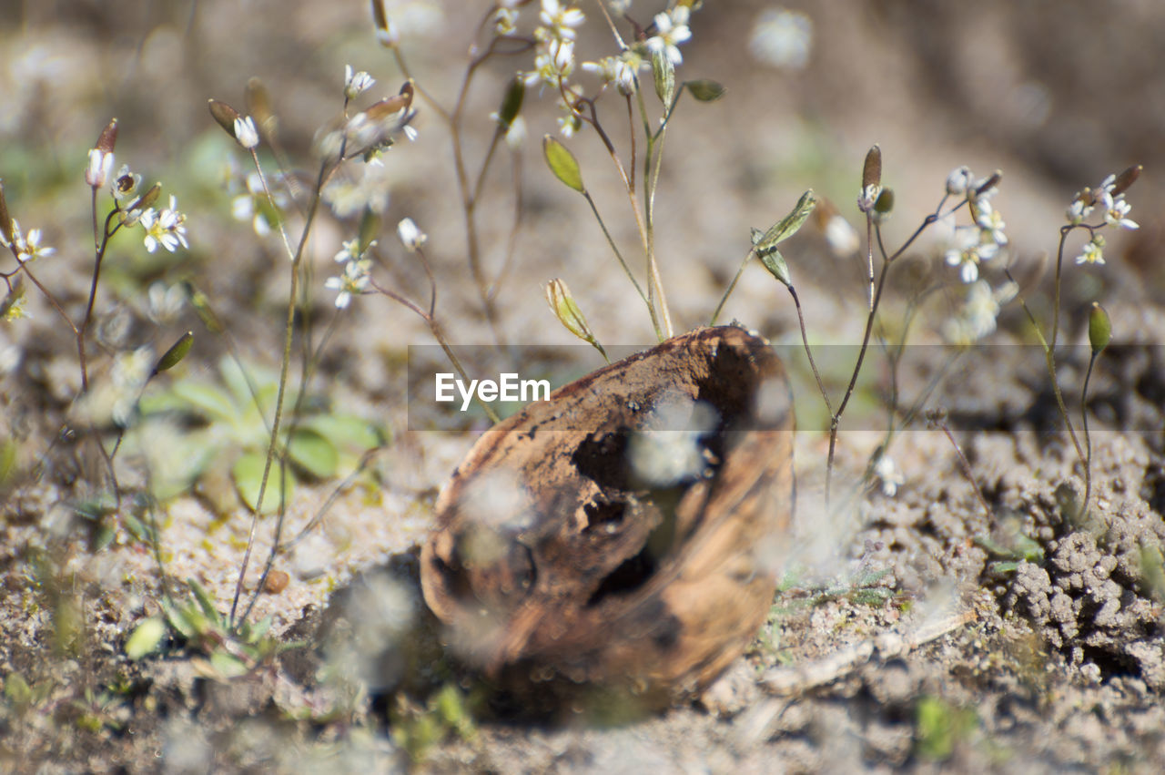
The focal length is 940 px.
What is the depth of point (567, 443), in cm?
7.6
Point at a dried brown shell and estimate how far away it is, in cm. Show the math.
Position in the image: (620, 533)
Edge pixels: (459, 651), (787, 390)
Size in pixels = √((787 − 459)² + (651 − 390)²) = 419 px
Actual size ≈ 3.1 cm
Depth = focal length × actual size / size in pixels = 940 × 3.1 / 419 = 7.0 cm
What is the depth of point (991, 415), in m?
0.094
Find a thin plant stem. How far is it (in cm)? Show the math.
Position in the image: (853, 382)
Edge pixels: (825, 501), (888, 259)
Size in pixels = √((888 − 825)² + (501 − 259)²) = 250 px
Actual size ≈ 2.0 cm
Depth = focal length × actual size / size in pixels = 940 × 2.0 / 250 = 7.5 cm
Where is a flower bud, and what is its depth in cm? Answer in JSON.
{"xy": [570, 312], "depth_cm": 7.9}
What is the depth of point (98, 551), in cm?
8.2
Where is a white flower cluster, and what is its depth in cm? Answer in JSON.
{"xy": [980, 229], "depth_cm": 7.2}
